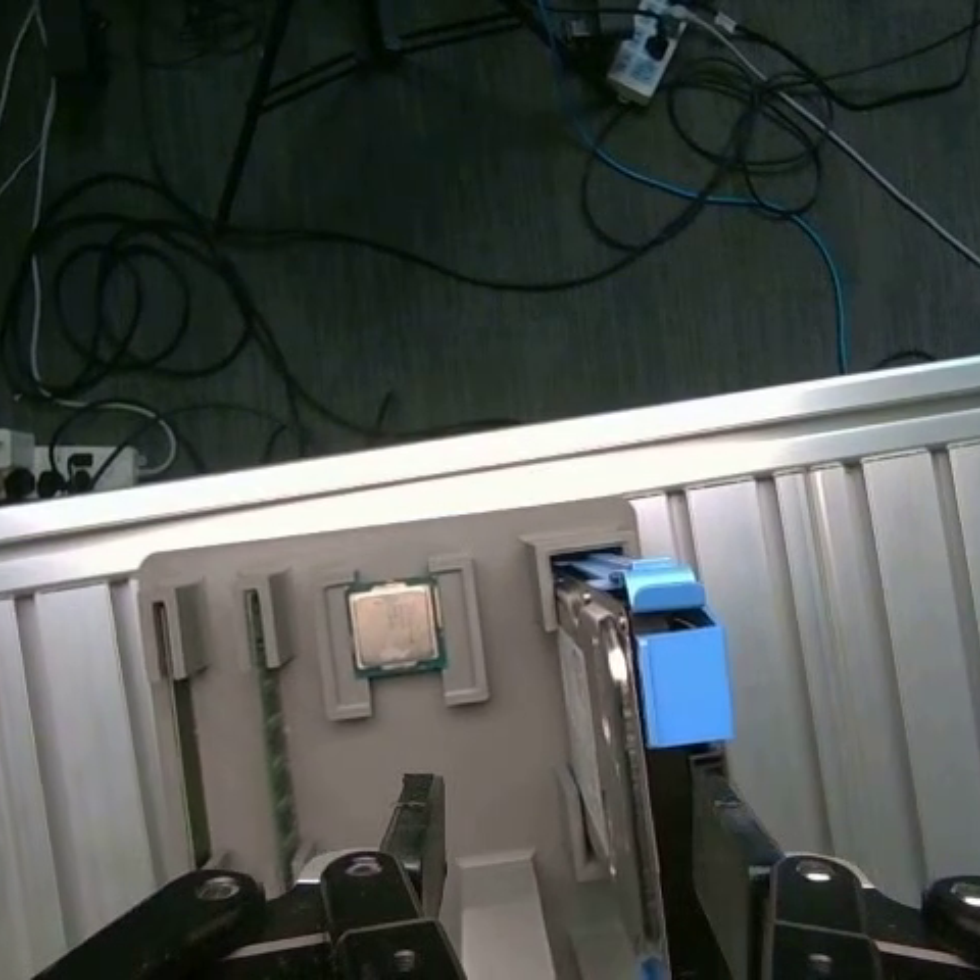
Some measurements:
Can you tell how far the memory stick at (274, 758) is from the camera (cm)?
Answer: approx. 30.8 cm
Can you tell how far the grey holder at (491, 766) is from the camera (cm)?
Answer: approx. 33.0 cm
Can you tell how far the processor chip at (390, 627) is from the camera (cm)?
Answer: approx. 32.0 cm
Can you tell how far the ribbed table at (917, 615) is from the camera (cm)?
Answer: approx. 34.6 cm
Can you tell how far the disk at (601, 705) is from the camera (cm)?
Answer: approx. 20.7 cm
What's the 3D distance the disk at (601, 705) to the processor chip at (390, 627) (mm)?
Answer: approx. 133 mm
